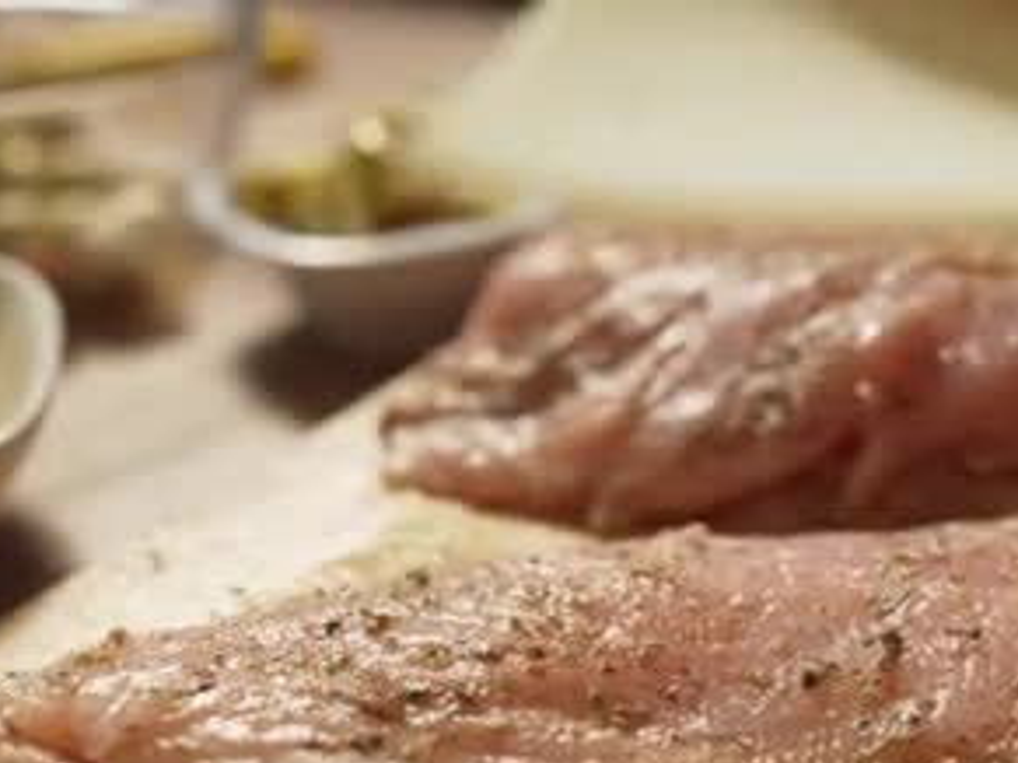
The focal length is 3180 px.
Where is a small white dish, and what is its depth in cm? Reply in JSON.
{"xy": [376, 271], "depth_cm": 69.1}
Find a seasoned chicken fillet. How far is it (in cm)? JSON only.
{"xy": [795, 386], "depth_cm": 59.6}
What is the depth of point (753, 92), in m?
0.611
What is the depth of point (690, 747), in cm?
50.7
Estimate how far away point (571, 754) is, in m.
0.504
